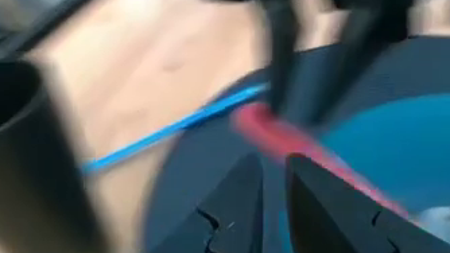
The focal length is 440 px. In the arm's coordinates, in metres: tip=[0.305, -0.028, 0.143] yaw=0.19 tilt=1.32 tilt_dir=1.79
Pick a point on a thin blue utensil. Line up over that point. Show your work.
Thin blue utensil: at (178, 125)
Going straight down, the gripper lands: below the picture
Error right in the picture: about -0.068 m
Error up in the picture: about 0.202 m
Picture right, in the arm's axes = (cos(yaw), sin(yaw)) = (cos(0.19), sin(0.19)) = (0.982, 0.189)
Picture up, in the arm's axes = (-sin(yaw), cos(yaw)) = (-0.189, 0.982)
Move = error right * picture right + error up * picture up = -0.068 * (0.982, 0.189) + 0.202 * (-0.189, 0.982) = (-0.105, 0.186) m
Goal = tip + move = (0.305, -0.028) + (-0.105, 0.186) = (0.200, 0.158) m
Length of the move = sqrt((-0.105)^2 + 0.186^2) = 0.214 m
Lined up before moving (within 0.02 m)? 0.214 >= 0.02, so no
